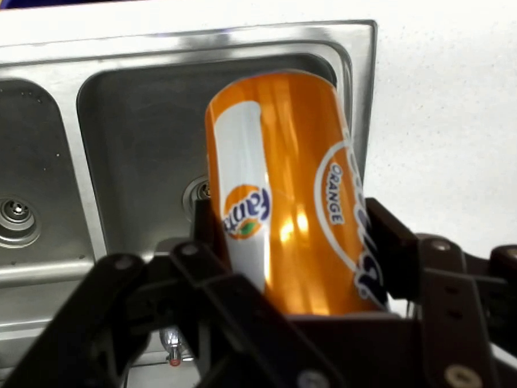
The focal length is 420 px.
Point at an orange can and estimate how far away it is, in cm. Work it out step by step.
Pixel: (287, 202)
Opposite edges: (216, 216), (360, 183)
Size in the image = sqrt((360 - 216)^2 + (216 - 183)^2) = 148 px
True size: about 5.1 cm
Distance = focal length * true size / size in the image = 420 * 5.1 / 148 = 14.5 cm
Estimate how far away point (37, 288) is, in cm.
79.3
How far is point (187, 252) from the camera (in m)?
0.123
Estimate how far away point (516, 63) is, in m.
0.577
